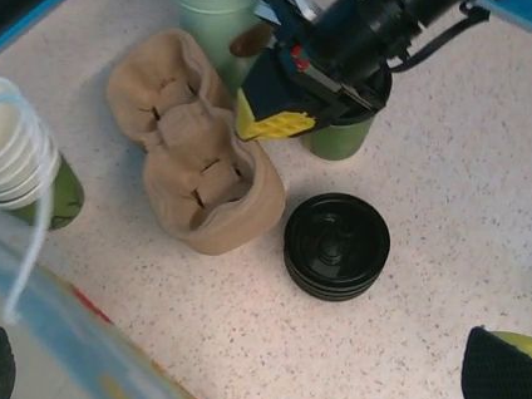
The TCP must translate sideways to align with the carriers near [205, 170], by 3.0 centimeters to the left.
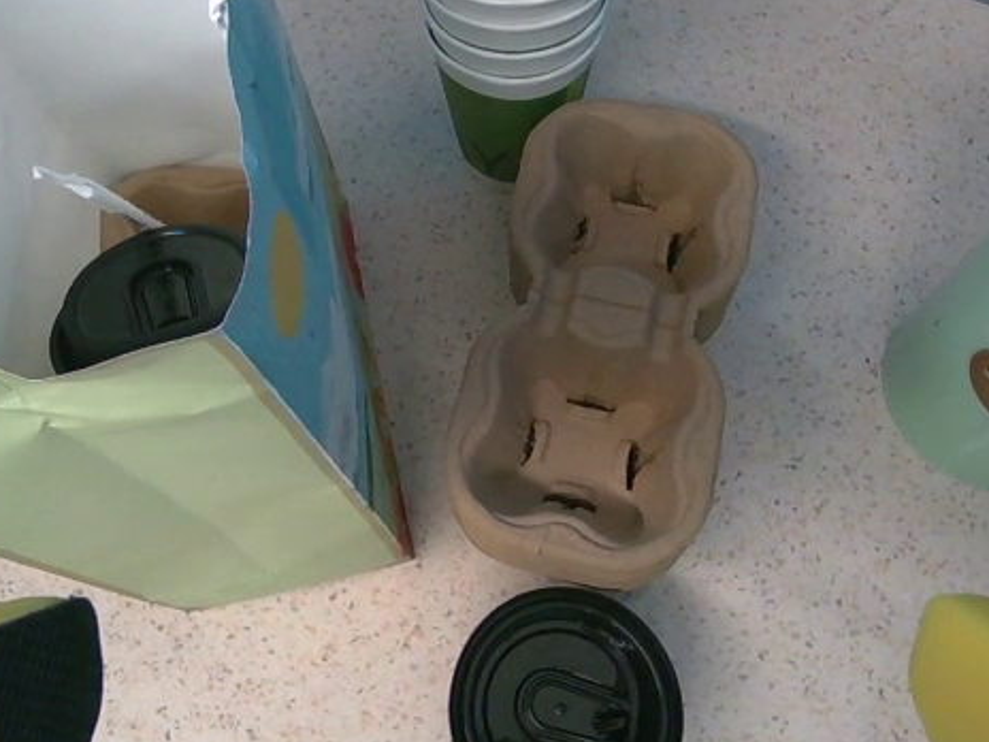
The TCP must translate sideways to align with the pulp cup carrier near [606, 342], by 4.8 centimeters to the right.
